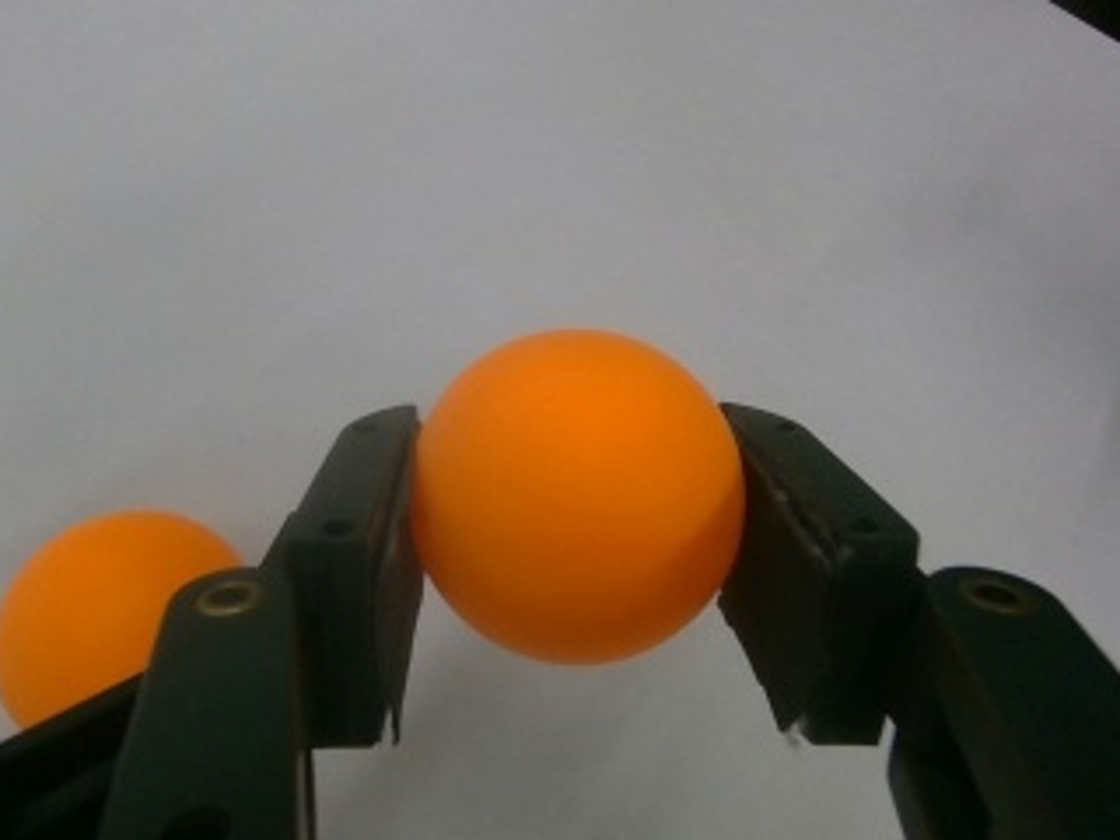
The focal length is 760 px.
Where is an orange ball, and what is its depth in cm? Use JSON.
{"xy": [579, 498], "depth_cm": 6.5}
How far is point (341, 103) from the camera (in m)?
0.224
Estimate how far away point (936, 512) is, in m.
0.201
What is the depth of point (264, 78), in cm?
22.1
